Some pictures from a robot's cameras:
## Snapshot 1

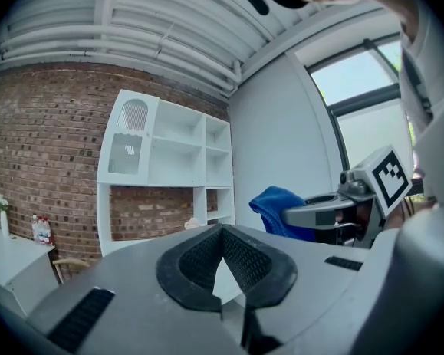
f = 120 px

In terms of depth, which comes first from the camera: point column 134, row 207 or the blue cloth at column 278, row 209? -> the blue cloth at column 278, row 209
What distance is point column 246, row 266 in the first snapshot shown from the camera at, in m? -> 0.075 m
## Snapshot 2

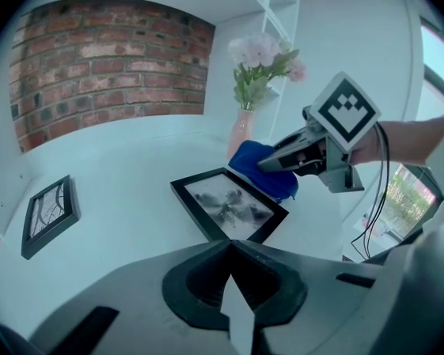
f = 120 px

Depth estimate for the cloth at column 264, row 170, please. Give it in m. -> 0.203 m
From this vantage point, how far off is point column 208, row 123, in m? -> 0.511 m
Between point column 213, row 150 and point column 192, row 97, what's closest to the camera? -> point column 213, row 150
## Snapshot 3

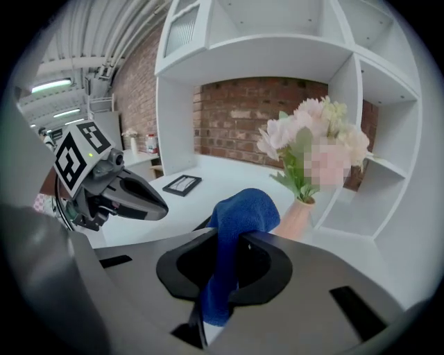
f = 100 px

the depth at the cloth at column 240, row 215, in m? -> 0.094 m
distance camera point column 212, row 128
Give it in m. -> 0.631 m
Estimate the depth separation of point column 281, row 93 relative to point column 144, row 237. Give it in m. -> 0.186 m
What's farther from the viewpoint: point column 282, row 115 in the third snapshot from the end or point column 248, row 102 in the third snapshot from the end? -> point column 248, row 102 in the third snapshot from the end
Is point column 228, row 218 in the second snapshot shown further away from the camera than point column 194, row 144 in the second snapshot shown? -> no
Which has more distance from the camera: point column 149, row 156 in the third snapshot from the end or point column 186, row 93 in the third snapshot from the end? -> point column 186, row 93 in the third snapshot from the end
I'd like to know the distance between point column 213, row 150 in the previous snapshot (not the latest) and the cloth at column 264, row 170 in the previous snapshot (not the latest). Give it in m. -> 0.196 m
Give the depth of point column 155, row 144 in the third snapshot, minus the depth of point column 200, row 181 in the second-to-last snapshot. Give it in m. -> 0.700 m
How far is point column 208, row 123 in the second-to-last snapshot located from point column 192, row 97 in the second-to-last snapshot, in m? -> 0.163 m
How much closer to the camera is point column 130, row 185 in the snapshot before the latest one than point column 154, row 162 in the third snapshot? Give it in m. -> 0.759 m
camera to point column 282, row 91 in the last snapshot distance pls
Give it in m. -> 0.385 m
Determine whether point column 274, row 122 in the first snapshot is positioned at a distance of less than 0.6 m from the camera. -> no
